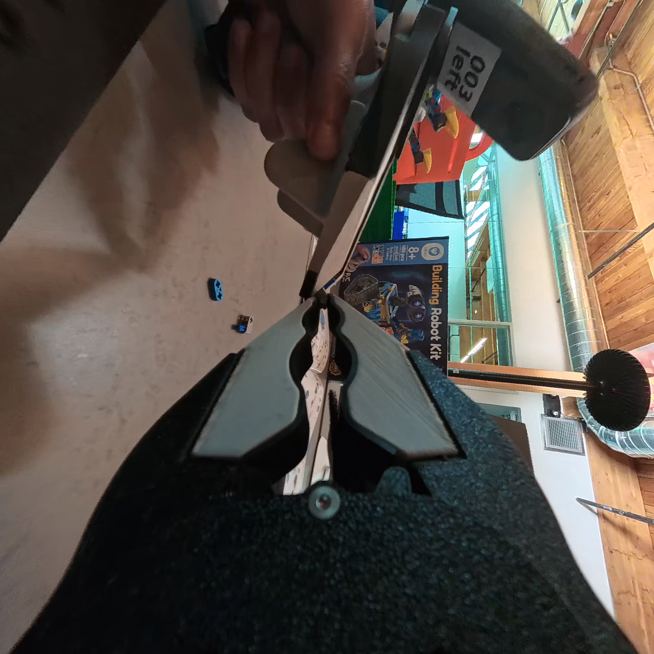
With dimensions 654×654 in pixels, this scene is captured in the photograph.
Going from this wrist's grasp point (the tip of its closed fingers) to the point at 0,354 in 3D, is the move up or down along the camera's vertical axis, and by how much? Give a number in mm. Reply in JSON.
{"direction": "down", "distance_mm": 24}

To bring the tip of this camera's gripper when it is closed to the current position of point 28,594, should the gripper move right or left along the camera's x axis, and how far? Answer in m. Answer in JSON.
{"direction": "left", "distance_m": 0.107}

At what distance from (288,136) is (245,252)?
9.2cm

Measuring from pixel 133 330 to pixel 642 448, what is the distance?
10.567ft

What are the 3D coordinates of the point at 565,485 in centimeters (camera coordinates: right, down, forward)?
(267.9, 178.4, 308.1)

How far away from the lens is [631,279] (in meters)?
3.255

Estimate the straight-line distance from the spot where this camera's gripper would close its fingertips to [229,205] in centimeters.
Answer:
11.3

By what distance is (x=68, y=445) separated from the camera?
10.9 centimetres

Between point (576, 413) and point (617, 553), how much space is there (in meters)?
1.355

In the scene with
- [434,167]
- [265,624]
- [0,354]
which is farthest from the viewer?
[434,167]

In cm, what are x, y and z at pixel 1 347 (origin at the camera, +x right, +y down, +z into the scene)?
(-10.5, 0.7, 8.8)

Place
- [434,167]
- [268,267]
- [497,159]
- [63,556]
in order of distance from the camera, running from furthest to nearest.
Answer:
[497,159], [434,167], [268,267], [63,556]

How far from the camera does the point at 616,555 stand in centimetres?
277.3

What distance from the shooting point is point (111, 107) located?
4.56 inches

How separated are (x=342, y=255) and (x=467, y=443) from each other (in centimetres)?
10.6

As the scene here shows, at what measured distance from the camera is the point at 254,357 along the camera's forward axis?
0.093 meters

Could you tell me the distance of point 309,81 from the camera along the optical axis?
144 millimetres

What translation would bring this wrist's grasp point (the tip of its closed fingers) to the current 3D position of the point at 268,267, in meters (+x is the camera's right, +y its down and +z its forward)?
(-0.056, -0.043, 0.116)

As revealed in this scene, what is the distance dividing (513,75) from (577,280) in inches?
155.06

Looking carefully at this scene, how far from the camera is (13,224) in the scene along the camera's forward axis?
8.9cm

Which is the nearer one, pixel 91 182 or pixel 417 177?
pixel 91 182

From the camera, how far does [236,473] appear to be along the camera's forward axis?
6.0 centimetres

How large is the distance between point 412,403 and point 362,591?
4.4 cm

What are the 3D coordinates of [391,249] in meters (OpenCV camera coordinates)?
(0.144, -0.172, 0.608)

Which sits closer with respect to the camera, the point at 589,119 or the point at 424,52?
the point at 424,52

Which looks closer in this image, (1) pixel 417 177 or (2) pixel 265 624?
(2) pixel 265 624

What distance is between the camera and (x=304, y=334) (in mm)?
104
